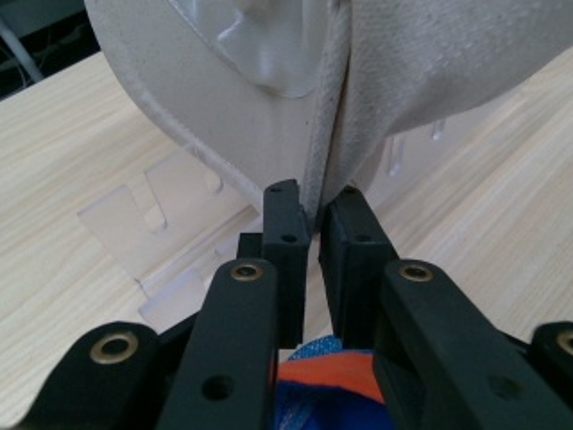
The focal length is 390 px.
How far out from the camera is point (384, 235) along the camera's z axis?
0.086 m

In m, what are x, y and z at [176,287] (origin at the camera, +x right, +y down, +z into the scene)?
(-0.062, 0.041, 0.220)

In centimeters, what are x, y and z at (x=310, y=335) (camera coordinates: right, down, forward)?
(1.2, 6.1, 19.8)

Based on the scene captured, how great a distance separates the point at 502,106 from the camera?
0.925 ft

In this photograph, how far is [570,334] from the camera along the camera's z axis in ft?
0.203

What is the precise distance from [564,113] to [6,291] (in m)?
0.387

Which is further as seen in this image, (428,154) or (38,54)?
(38,54)

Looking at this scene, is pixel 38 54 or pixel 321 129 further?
pixel 38 54

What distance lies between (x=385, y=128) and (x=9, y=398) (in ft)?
0.738

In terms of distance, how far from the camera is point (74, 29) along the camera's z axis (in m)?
1.352

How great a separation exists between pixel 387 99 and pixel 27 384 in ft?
0.732

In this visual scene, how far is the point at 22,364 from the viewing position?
206 mm

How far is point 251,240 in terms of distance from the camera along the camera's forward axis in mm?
101

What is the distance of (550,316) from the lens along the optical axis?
0.620 feet

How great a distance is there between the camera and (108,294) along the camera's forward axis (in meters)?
0.226

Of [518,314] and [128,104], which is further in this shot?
[128,104]

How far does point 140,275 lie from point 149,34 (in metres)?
0.133
